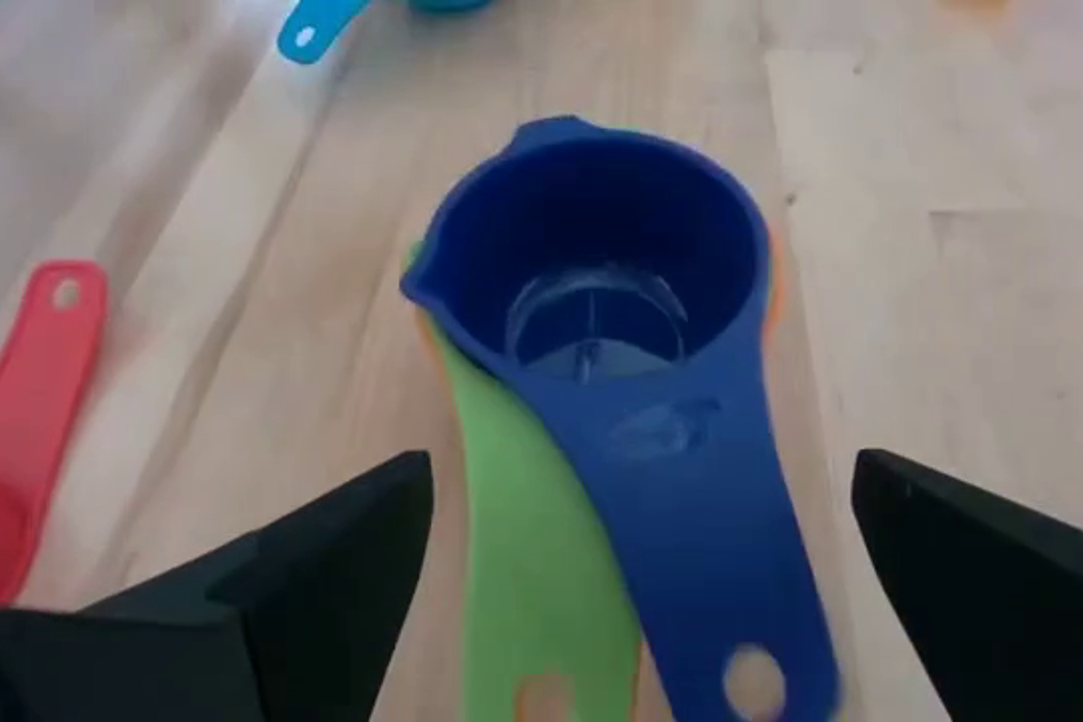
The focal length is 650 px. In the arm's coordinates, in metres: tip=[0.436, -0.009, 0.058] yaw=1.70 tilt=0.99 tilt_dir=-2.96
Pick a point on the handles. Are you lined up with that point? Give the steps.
Handles: pixel (674, 542)
Going straight down, the gripper lands at: (640, 489)
Offset right in the image ≈ 0.005 m
Offset up in the image ≈ -0.009 m
Image right, in the arm's axes = (cos(yaw), sin(yaw)) = (cos(1.70), sin(1.70)) = (-0.129, 0.992)
Image up, in the arm's axes = (-sin(yaw), cos(yaw)) = (-0.992, -0.129)
Move = offset right * image right + offset up * image up = 0.005 * (-0.129, 0.992) + (-0.009) * (-0.992, -0.129) = (0.008, 0.006) m
New position = tip + move = (0.436, -0.009) + (0.008, 0.006) = (0.444, -0.003) m
Length of the move = sqrt(0.008^2 + 0.006^2) = 0.010 m
Lined up (within 0.02 m)? 0.010 < 0.02, so yes
